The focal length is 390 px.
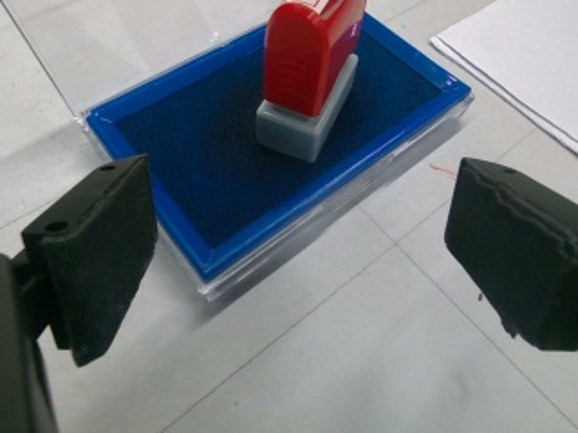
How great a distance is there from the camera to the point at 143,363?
12.0 centimetres

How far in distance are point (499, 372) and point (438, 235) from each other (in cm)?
5.0

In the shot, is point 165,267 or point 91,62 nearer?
point 165,267

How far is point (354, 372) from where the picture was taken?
0.124 meters

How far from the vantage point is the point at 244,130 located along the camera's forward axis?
149 millimetres

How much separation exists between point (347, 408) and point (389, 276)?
46mm

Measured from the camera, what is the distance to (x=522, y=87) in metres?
0.186

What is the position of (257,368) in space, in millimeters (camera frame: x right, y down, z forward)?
(-10, 48, 122)

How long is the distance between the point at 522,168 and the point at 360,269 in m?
0.086

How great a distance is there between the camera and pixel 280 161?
0.143m

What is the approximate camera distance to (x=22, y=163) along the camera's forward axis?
152 mm

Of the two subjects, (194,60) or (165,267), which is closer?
(165,267)

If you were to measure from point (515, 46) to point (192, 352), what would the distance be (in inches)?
8.23

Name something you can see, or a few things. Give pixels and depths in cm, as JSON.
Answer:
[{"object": "stamp", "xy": [309, 76], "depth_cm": 11.5}]

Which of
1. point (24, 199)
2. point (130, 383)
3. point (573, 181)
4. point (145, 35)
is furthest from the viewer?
point (145, 35)

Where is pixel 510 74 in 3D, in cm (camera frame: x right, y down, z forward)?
(10.6, -6.8, 19.0)

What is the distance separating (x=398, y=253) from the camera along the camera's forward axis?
145 mm

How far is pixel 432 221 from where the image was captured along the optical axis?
0.152 meters
